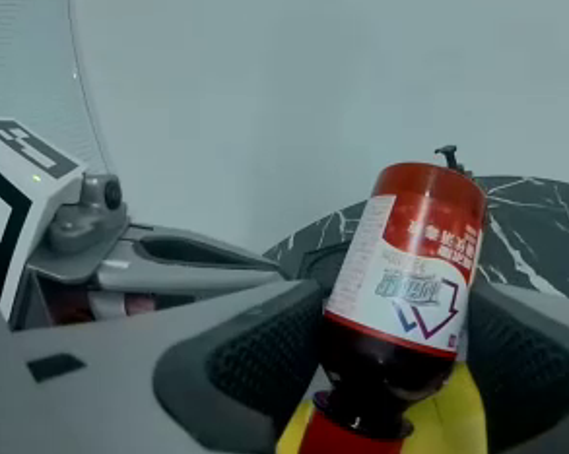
Query: What depth would a depth sensor at the camera report for the bottle seen at (402,278), in inches? Round it.
Result: 3 inches
Query: From the camera, how far is pixel (187,28), in inches? Round it.
Result: 36 inches
Query: How far is pixel (568,97) from me, looking through this camera, in inches? Round it.
Result: 19 inches
Query: From where this photo was taken, how far away is pixel (428,338), in inches? Round it.
Result: 3 inches
Query: Judge whether pixel (334,64) lies more than 40 inches away from the camera.
Result: No
